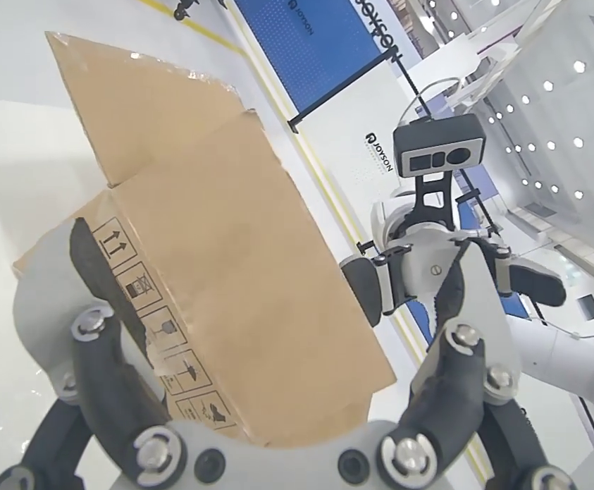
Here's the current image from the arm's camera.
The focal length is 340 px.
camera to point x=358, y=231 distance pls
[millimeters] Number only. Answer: 3367
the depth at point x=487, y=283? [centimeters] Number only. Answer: 10.3
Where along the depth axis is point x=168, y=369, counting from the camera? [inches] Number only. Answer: 10.7
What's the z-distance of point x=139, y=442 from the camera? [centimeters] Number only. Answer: 5.9
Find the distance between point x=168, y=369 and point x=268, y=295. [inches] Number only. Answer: 4.2
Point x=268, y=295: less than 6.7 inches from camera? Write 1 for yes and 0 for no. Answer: 0
